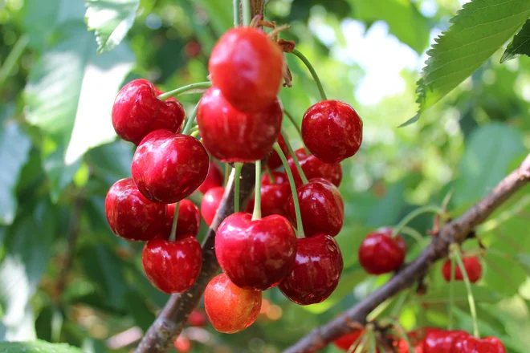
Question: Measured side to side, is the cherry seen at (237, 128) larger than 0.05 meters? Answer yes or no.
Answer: no

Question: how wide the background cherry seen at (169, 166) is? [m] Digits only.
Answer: 0.023

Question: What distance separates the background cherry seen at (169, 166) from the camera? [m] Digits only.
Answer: 0.236

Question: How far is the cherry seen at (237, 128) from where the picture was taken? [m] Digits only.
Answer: 0.208

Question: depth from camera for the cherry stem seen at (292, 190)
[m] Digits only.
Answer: 0.256

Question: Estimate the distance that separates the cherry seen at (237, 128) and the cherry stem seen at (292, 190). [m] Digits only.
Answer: 0.054

